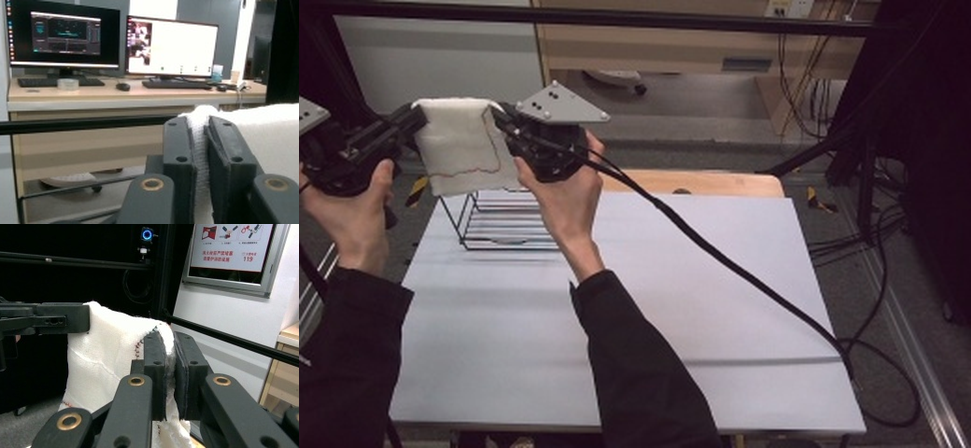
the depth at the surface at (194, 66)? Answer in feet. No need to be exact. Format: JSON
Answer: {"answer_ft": 6}
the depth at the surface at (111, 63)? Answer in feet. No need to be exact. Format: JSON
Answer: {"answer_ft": 6}
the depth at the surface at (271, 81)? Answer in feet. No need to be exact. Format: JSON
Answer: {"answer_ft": 5}
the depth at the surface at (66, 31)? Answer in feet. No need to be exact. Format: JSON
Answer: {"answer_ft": 5}
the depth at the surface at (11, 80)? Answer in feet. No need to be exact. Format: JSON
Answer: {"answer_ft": 5}
